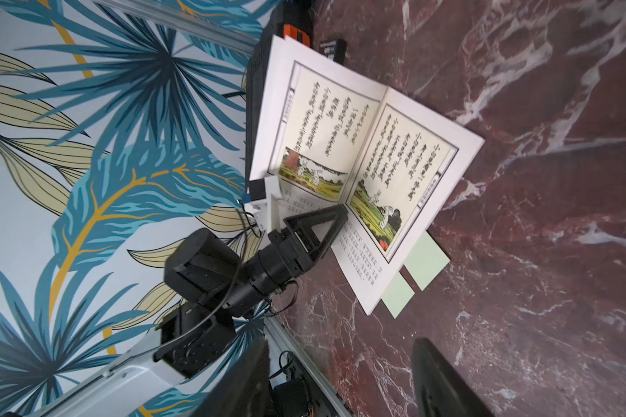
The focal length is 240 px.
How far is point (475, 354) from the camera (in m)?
0.233
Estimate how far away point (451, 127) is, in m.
0.253
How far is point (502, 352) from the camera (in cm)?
21.4
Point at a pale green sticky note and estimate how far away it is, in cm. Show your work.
Pixel: (427, 261)
Opposite edges: (411, 274), (437, 245)
Apparent span = √((437 - 411)² + (274 - 245)²) = 39 px
Actual span ≈ 4.8 cm
Depth = focal length · actual span / apparent span = 240 · 4.8 / 39 = 29.5 cm
